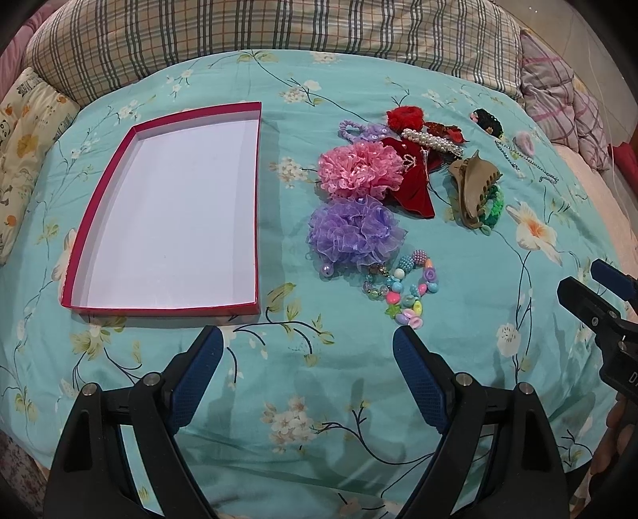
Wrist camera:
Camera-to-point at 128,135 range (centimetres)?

The camera is 26.2 cm from the point at 128,135.

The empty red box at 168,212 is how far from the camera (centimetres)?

Its depth is about 23.1 cm.

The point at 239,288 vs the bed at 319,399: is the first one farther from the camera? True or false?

true

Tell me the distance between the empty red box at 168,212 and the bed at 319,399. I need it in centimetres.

Approximately 23.3 cm.

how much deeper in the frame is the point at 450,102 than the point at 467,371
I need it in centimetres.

It's 19.1 cm deeper.

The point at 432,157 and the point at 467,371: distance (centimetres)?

Just about 24.2 cm.

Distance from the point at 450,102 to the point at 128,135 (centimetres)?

They're about 55.8 cm apart.

